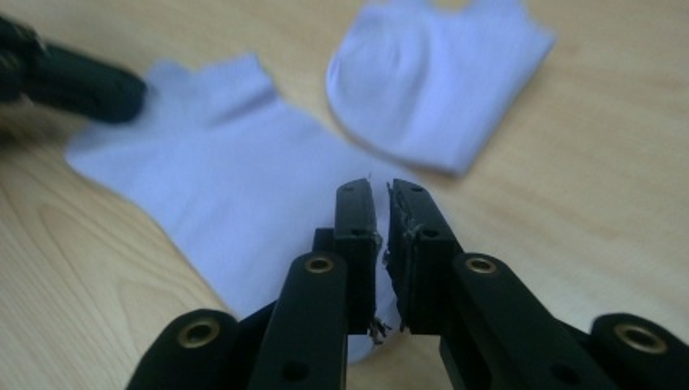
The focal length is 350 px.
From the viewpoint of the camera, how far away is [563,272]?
0.132m

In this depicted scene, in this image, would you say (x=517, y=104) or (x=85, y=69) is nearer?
(x=85, y=69)

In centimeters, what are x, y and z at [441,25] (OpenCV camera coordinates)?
(4.7, -8.2, 17.0)

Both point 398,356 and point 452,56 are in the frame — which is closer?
point 398,356

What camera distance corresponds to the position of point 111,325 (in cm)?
13.2

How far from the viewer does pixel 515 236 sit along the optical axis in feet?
0.459

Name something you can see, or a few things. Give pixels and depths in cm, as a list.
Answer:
- sock (220, 177): 15.7 cm

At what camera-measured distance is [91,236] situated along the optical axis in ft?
0.492

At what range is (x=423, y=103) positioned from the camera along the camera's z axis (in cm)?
15.5

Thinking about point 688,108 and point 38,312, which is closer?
point 38,312

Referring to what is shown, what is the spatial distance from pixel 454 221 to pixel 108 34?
22.8 cm

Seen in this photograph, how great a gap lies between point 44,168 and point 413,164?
0.572ft

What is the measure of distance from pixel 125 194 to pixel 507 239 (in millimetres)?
164

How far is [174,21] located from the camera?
215mm

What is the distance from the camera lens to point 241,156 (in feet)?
0.528

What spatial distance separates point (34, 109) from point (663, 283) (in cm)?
29.8

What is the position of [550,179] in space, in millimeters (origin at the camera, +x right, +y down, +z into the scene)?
(88, -6, 151)

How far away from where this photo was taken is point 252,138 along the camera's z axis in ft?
0.540
